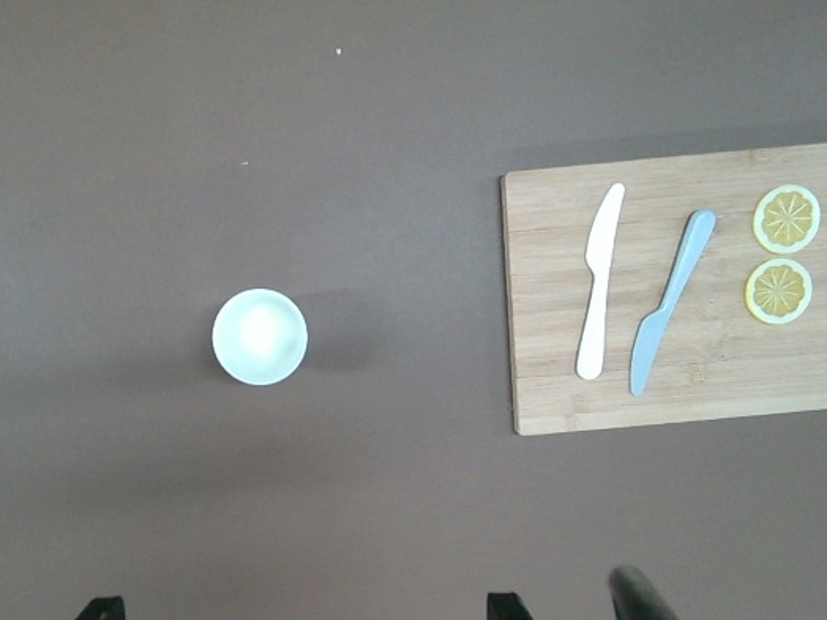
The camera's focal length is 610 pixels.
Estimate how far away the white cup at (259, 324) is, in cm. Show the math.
Physical span ≈ 7.6 cm
Endpoints: (259, 289), (259, 384)
Span in pixels = 384 − 289 = 95 px
Depth = focal length × physical span / span in pixels = 610 × 7.6 / 95 = 48.8 cm
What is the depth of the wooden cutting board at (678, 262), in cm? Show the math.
Physical span ≈ 23.7 cm
Endpoints: (670, 158), (692, 420)
Span in pixels = √((692 − 670)² + (420 − 158)²) = 263 px
Depth = focal length × physical span / span in pixels = 610 × 23.7 / 263 = 55.0 cm
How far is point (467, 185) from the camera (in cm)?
54.7
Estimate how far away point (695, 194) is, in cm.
53.3
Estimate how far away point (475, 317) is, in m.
0.564
